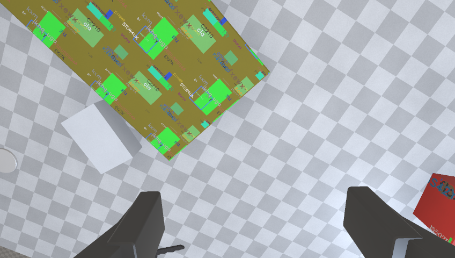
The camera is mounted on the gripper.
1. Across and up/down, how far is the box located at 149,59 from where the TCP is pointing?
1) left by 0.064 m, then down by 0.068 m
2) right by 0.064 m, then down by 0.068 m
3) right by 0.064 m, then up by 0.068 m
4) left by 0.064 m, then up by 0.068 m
4)
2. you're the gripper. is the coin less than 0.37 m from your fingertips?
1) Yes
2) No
1)
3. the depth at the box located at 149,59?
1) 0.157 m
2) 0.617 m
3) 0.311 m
1)
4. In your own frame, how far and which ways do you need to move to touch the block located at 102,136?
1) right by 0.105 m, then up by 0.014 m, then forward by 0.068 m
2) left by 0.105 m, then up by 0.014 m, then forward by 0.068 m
2)
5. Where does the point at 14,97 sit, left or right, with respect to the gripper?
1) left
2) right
1)
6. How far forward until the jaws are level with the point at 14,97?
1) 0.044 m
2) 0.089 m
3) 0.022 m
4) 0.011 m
2)
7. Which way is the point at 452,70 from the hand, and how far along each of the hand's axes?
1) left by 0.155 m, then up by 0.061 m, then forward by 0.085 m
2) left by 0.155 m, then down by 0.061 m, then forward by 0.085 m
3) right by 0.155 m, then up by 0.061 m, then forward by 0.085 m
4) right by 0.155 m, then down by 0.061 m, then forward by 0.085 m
3)
